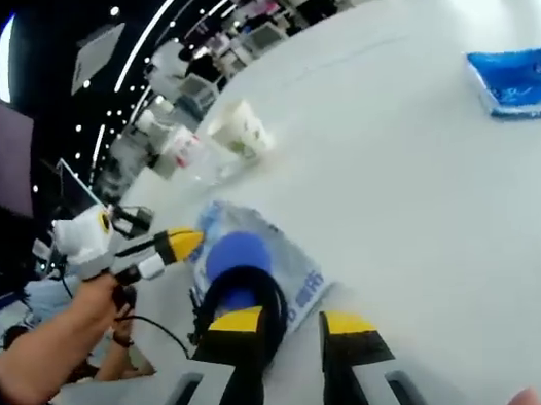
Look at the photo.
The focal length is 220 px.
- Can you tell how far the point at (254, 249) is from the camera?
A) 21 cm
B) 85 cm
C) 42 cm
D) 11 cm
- A) 21 cm
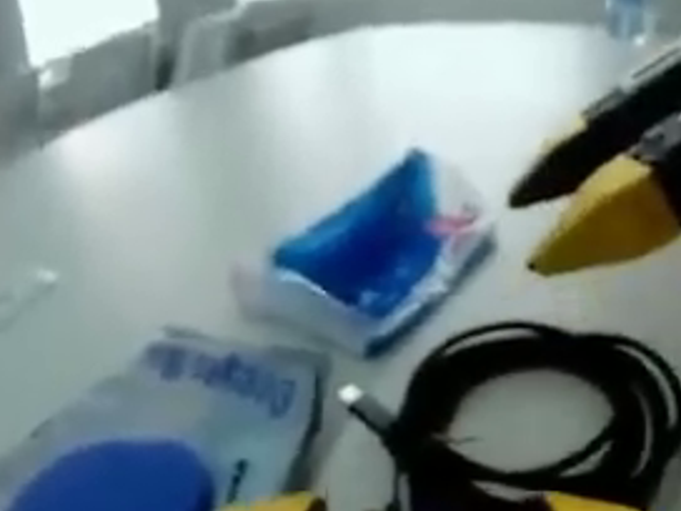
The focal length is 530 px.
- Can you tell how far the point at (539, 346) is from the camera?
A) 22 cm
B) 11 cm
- A) 22 cm
